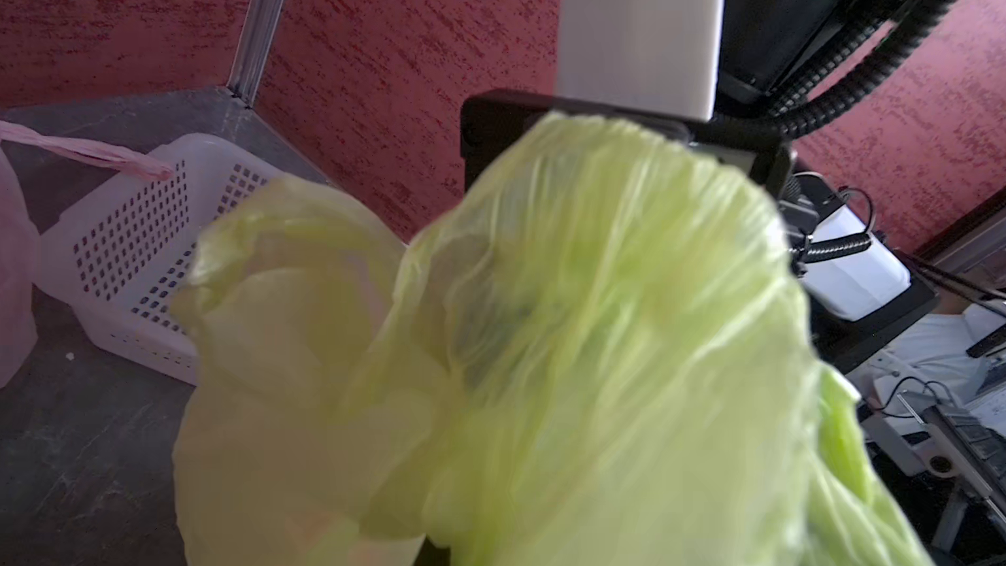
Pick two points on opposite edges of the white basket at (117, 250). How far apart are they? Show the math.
True size ≈ 22.7 cm
Edges: (102, 347), (191, 134)
Size in pixels = sqrt((191 - 102)^2 + (347 - 134)^2) = 231 px
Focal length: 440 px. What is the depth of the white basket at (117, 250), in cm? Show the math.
Distance = focal length * true size / size in pixels = 440 * 22.7 / 231 = 43.2 cm
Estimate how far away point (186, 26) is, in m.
0.645
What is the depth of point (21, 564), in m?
0.298
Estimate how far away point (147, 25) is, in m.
0.591
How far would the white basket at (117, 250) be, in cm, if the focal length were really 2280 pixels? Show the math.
Distance = focal length * true size / size in pixels = 2280 * 22.7 / 231 = 224.1 cm
